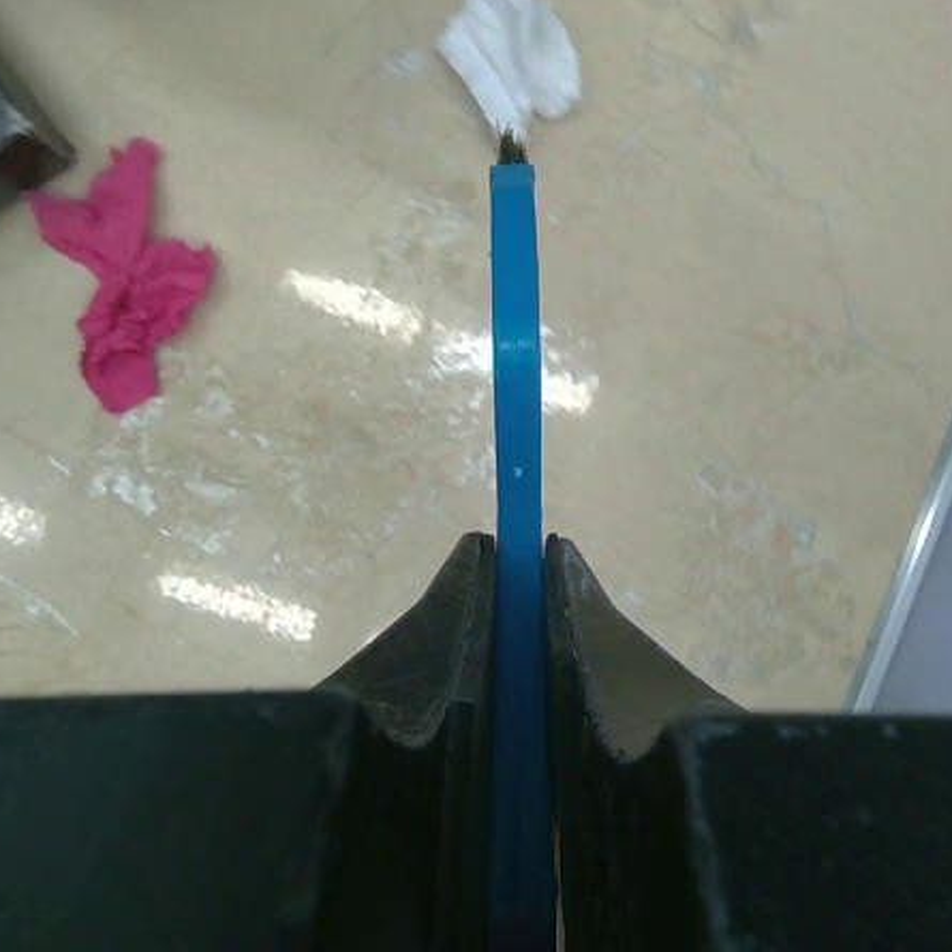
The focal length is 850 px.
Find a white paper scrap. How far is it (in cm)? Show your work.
Location: (510, 54)
Endpoints: (467, 86), (560, 22)
Apparent span = sqrt((560 - 467)**2 + (86 - 22)**2) = 113 px
Physical span ~ 5.3 cm
Depth = focal length * physical span / apparent span = 850 * 5.3 / 113 = 39.9 cm
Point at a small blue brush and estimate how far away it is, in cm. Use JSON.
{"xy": [514, 334], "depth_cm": 12.0}
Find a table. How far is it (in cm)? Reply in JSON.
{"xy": [814, 313], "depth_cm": 42.6}
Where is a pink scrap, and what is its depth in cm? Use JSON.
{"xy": [131, 294], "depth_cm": 35.6}
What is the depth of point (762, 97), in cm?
41.4
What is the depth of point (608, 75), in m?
0.400
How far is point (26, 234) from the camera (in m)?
0.361
